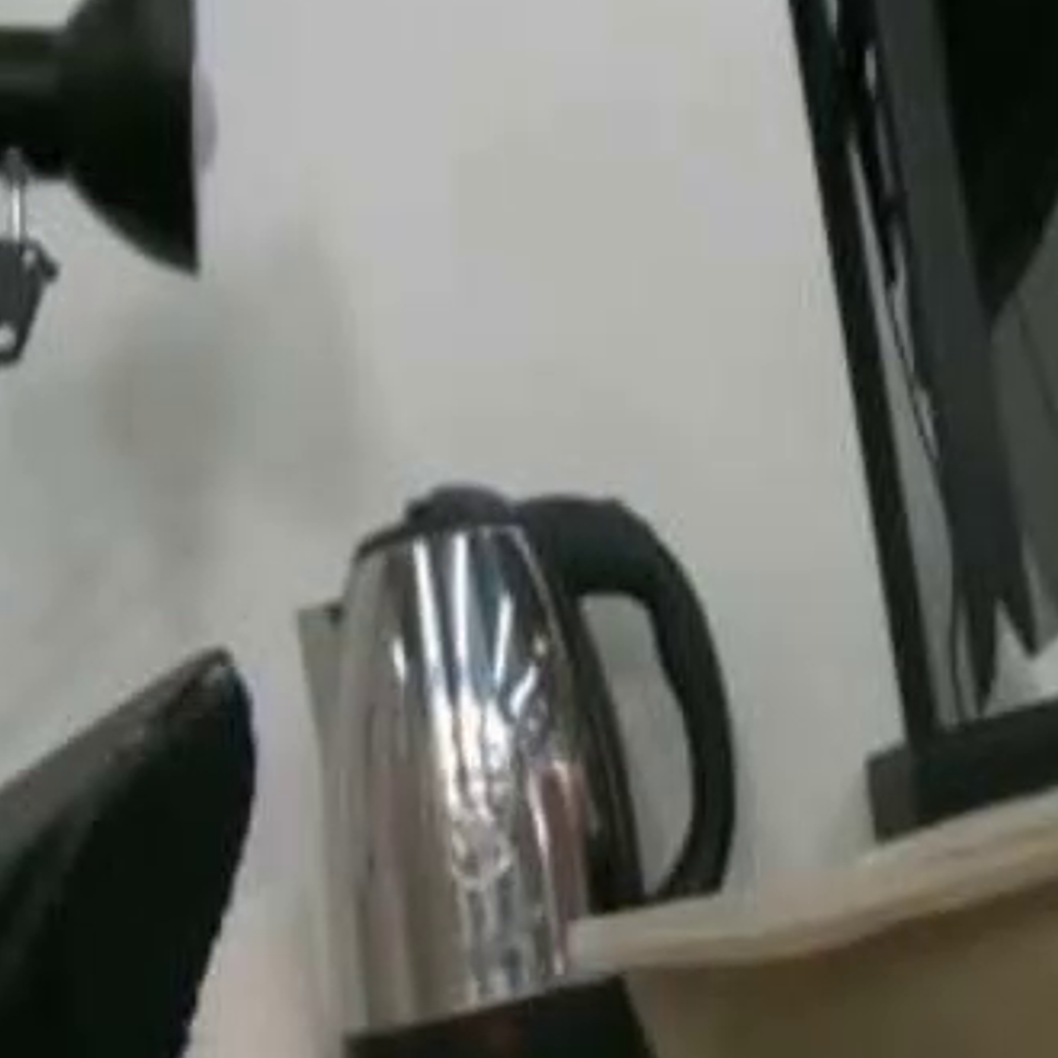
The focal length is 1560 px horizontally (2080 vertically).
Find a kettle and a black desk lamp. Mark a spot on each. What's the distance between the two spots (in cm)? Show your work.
Kettle: at (520, 809), depth ~ 73.4 cm
Black desk lamp: at (40, 88), depth ~ 69.8 cm
Difference in the image plane ~ 32.8 cm
Depth difference = 73.4 - 69.8 = 3.6 cm
Distance = sqrt(difference in the image plane**2 + depth difference**2) = sqrt(32.8**2 + 3.6**2) = 33.0 cm
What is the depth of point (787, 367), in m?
0.90
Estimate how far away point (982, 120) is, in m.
1.12
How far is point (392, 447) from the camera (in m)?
0.90
